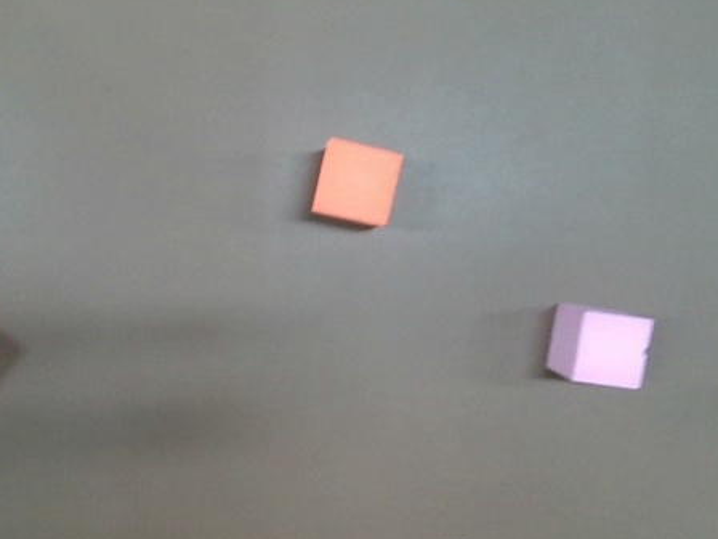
the orange block width estimate: 6 centimetres
